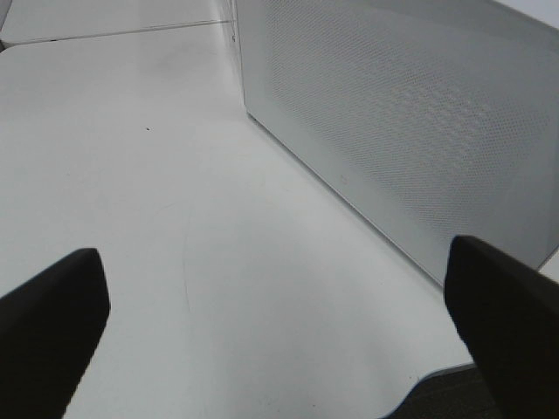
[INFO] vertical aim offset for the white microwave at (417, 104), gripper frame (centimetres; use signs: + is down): -2
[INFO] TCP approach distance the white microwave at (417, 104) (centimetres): 20
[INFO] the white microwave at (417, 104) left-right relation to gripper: right
